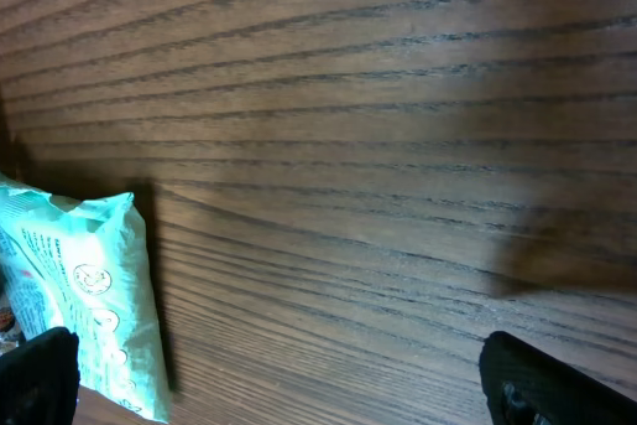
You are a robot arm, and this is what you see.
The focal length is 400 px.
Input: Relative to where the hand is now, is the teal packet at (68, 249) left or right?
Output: left
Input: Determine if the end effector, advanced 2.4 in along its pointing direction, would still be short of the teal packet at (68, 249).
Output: no
